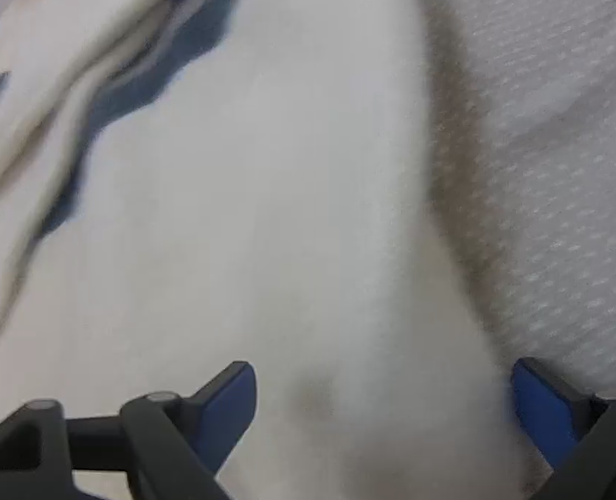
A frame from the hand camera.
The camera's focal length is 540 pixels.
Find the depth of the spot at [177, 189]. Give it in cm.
20.8 centimeters
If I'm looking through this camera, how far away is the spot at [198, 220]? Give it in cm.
19.8 centimeters
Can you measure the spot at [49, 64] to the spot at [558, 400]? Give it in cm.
30.2 centimeters
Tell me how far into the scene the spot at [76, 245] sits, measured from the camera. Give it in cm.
26.1 centimeters
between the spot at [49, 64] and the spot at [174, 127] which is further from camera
the spot at [49, 64]
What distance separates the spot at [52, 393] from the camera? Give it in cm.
25.7 centimeters
